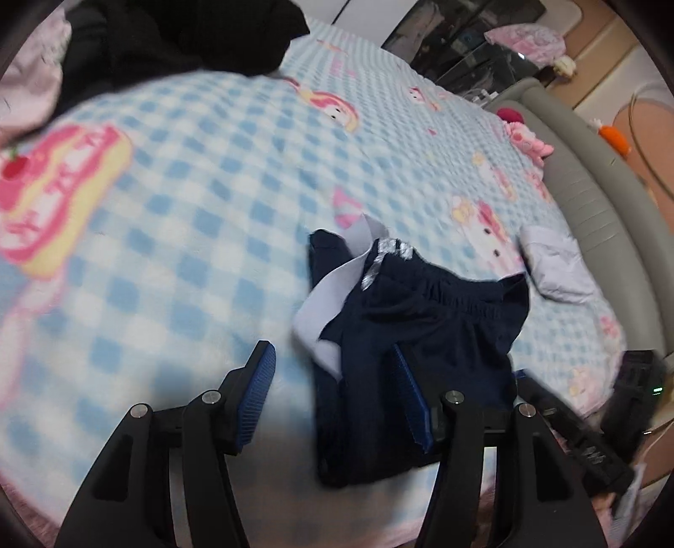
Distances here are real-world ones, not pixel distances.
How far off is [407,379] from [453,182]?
376mm

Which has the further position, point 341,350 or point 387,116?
point 387,116

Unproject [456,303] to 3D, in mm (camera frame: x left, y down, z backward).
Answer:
(-77, 15, -147)

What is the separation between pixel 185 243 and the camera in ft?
0.36

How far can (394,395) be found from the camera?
0.343ft

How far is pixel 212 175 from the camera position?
139 millimetres

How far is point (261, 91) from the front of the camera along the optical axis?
0.732 feet

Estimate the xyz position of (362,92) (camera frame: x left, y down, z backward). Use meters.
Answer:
(-0.061, -0.356, -0.398)

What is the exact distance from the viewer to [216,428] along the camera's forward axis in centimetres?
6.2

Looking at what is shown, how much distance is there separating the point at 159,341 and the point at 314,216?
122 millimetres

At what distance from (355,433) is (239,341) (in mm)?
61

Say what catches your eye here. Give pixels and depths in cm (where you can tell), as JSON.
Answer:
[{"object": "pink plush toy", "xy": [526, 139], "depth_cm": 65.5}, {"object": "pink garment", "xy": [25, 80]}]

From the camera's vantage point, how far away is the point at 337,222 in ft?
0.59

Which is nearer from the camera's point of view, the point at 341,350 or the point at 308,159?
the point at 341,350

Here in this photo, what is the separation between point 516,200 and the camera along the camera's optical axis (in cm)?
52.3

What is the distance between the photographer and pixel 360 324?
124 mm

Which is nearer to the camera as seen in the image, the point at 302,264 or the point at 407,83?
the point at 302,264

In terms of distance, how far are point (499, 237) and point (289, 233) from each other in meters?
0.38
